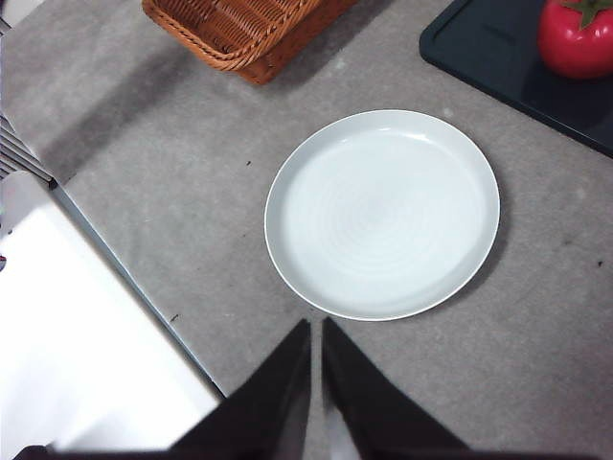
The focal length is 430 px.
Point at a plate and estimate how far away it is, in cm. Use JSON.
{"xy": [383, 210], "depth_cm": 35.6}
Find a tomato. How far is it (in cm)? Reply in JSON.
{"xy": [577, 37], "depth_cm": 31.7}
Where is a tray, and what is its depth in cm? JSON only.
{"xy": [497, 47], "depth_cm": 39.1}
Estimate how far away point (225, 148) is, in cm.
43.4
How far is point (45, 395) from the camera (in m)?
0.373
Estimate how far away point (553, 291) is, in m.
0.302
